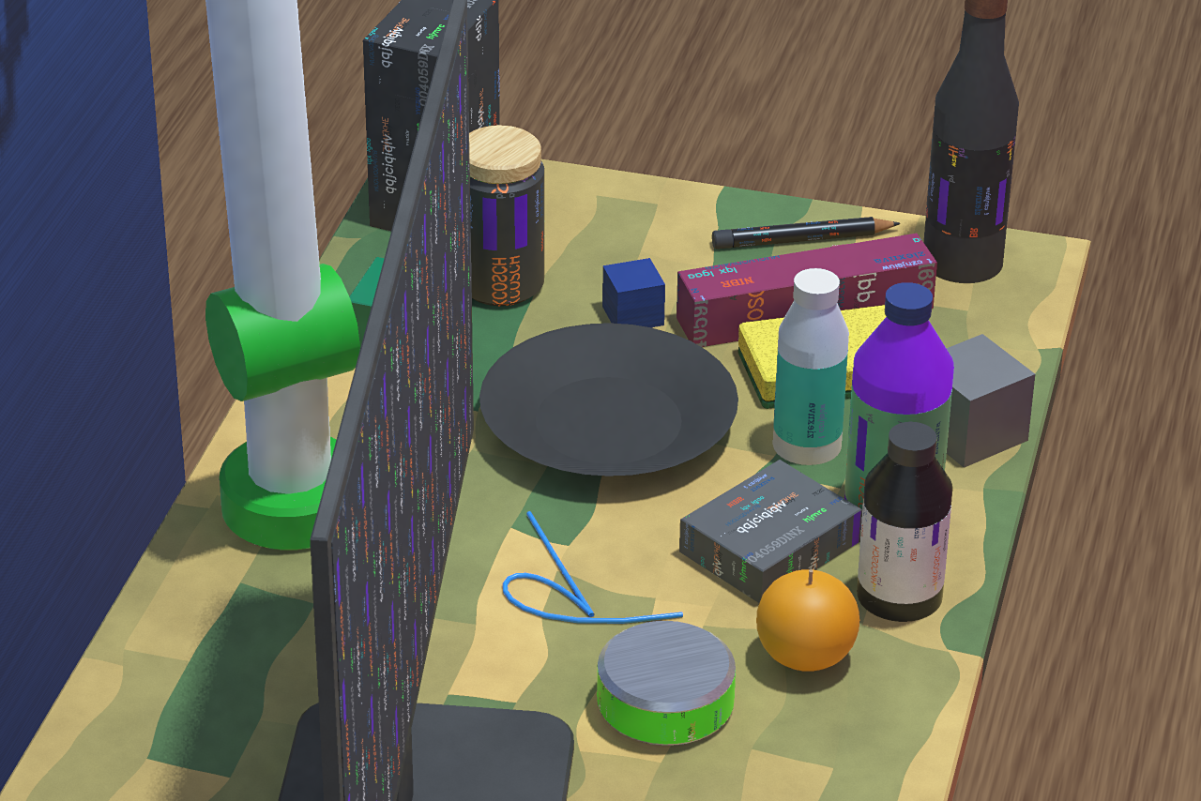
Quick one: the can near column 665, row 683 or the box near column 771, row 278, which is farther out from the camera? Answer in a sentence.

When the box near column 771, row 278 and the can near column 665, row 683 are compared by camera distance, the farther is the box.

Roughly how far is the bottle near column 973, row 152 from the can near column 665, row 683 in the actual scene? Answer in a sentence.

Taking depth into account, the bottle near column 973, row 152 and the can near column 665, row 683 are 1.8 feet apart.

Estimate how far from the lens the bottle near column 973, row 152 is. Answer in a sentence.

Judging by eye, the bottle near column 973, row 152 is 7.7 feet from the camera.

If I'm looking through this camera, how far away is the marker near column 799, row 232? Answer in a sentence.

In this image, the depth of the marker near column 799, row 232 is roughly 8.1 feet.

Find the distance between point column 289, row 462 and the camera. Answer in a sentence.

The camera sees point column 289, row 462 at a depth of 7.0 feet.

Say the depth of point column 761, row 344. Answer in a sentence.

The z-distance from the camera to point column 761, row 344 is 7.6 feet.

